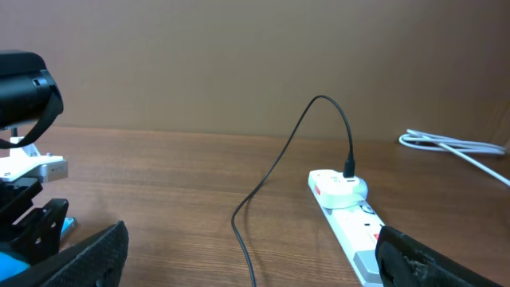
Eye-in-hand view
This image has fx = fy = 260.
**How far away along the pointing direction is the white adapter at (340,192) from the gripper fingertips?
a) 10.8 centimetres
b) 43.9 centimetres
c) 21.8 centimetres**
c

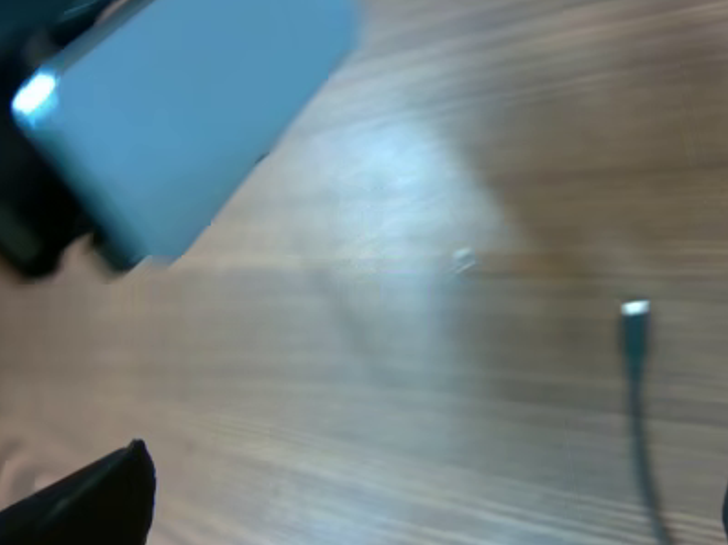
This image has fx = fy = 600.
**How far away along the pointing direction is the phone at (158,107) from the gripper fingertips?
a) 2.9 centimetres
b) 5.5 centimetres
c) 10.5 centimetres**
c

